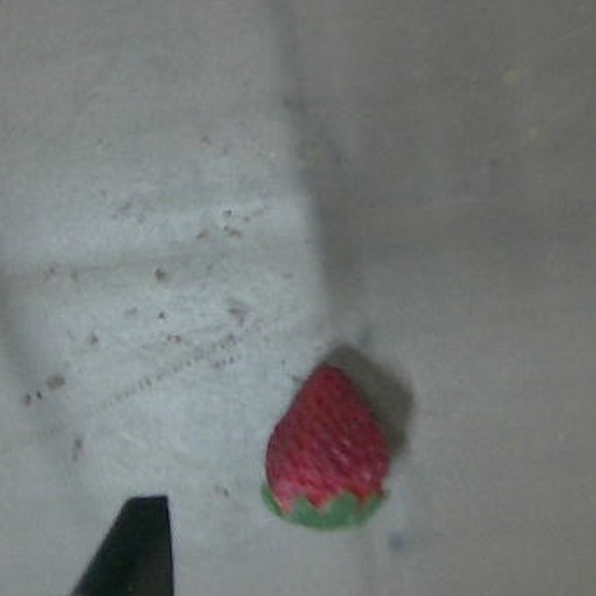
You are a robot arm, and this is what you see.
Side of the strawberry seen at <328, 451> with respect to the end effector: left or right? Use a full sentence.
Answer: Relative to the end effector, the strawberry seen at <328, 451> falls on the left.
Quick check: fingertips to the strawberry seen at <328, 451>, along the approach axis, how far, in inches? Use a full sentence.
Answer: Only counting the approach direction, the strawberry seen at <328, 451> is forward of the fingertip plane by 1.3 inches.
